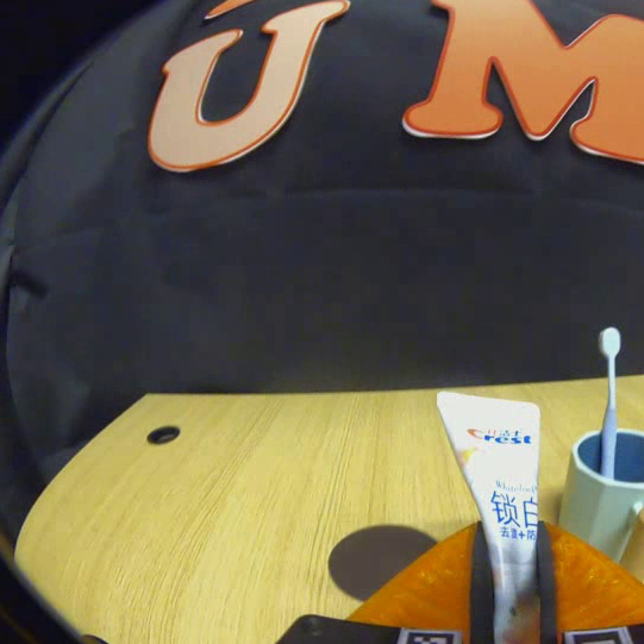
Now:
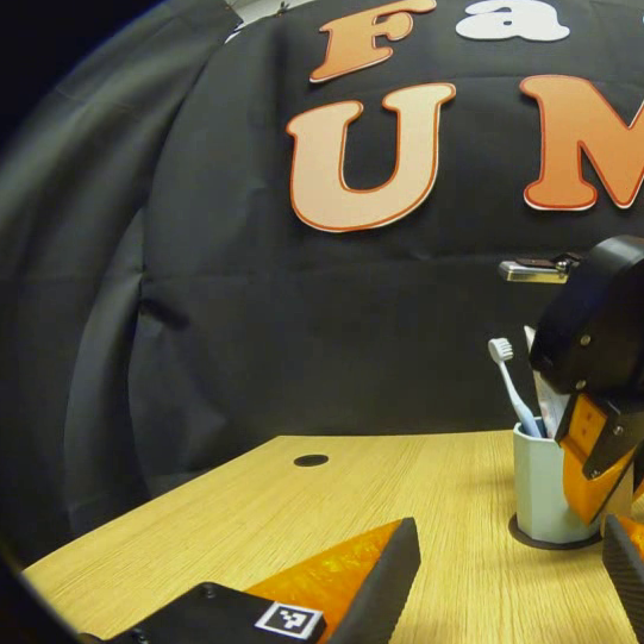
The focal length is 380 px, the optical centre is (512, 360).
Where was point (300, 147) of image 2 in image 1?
[168, 83]
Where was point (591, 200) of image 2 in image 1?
[492, 127]
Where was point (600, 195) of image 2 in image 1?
[506, 122]
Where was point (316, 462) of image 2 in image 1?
[166, 438]
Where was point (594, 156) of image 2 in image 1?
[508, 76]
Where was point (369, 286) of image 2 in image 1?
[216, 232]
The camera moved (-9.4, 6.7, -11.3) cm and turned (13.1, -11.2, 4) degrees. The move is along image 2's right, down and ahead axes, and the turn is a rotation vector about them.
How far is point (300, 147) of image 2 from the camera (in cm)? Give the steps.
Match in image 1: (168, 83)
Lens distortion: too large to triangulate
Depth by eye: about 51.1 cm
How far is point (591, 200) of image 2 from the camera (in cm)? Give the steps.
Match in image 1: (492, 127)
Lens distortion: too large to triangulate
Depth by eye: about 59.1 cm
